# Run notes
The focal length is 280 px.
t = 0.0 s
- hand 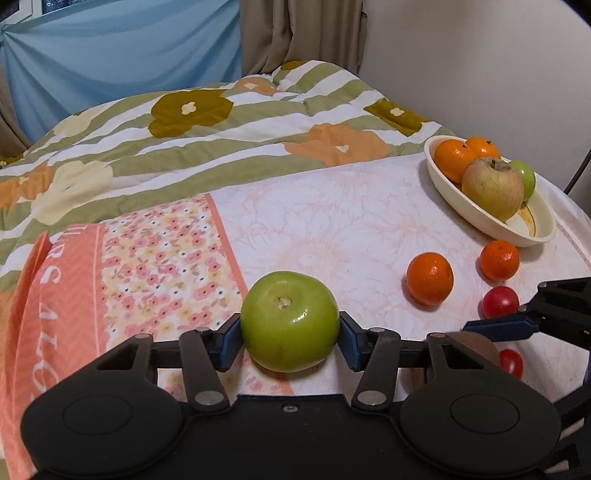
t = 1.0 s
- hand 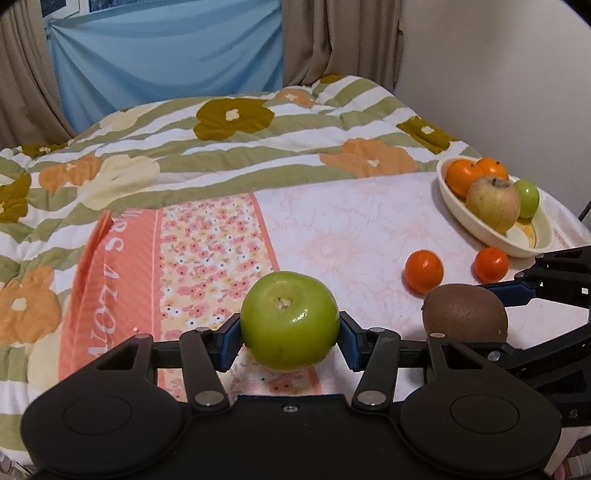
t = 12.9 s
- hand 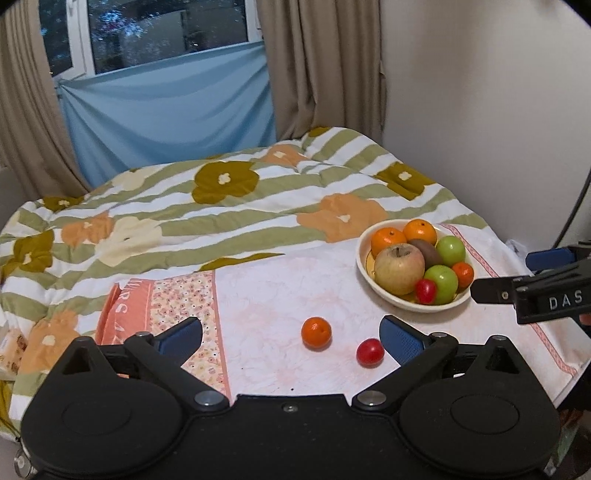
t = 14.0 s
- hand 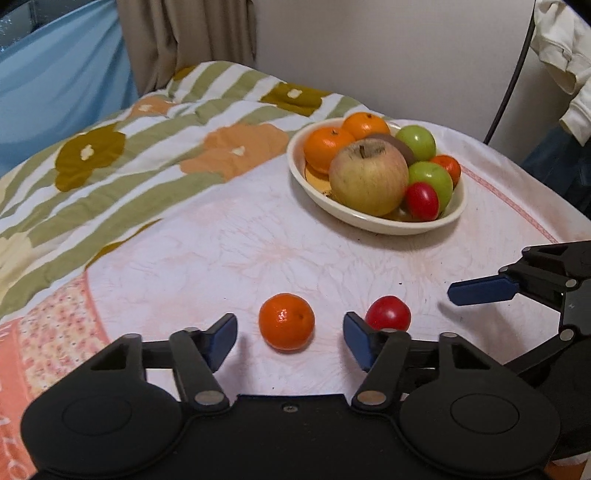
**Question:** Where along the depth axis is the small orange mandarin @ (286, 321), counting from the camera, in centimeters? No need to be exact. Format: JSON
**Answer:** {"result_cm": 16}

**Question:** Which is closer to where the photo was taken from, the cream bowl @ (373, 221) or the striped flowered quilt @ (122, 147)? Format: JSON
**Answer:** {"result": "cream bowl"}

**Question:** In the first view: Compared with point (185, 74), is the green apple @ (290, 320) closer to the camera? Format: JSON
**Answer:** {"result": true}

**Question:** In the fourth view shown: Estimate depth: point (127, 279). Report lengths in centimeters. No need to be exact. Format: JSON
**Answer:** {"result_cm": 21}

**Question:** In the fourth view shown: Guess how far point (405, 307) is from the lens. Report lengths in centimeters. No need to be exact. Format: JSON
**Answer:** {"result_cm": 18}

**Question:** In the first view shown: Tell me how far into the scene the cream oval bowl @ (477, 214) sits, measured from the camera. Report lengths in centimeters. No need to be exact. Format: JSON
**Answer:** {"result_cm": 22}

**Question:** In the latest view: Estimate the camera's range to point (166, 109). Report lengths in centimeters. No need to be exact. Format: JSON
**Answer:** {"result_cm": 83}

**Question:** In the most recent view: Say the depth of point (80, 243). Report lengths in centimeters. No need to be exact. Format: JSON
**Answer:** {"result_cm": 47}

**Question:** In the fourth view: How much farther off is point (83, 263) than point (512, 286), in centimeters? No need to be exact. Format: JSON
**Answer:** {"result_cm": 32}

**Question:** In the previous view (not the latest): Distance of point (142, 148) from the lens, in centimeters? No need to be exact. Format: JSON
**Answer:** {"result_cm": 128}

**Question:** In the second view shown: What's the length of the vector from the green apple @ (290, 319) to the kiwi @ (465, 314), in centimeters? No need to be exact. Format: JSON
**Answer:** {"result_cm": 10}

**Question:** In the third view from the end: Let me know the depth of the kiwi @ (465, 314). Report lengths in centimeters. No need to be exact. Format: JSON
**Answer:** {"result_cm": 14}

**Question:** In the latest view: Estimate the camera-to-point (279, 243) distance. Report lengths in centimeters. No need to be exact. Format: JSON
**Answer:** {"result_cm": 24}

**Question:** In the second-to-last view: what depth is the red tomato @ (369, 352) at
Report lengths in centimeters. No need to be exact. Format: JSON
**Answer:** {"result_cm": 29}

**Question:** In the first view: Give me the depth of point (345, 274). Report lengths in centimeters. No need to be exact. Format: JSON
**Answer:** {"result_cm": 20}

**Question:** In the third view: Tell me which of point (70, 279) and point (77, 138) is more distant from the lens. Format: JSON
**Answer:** {"result": "point (77, 138)"}

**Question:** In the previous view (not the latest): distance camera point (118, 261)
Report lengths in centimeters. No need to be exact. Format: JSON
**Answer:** {"result_cm": 75}

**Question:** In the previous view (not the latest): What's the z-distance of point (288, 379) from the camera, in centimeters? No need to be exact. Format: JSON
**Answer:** {"result_cm": 30}

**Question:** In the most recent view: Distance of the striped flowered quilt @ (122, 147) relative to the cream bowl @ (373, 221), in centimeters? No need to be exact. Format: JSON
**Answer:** {"result_cm": 71}

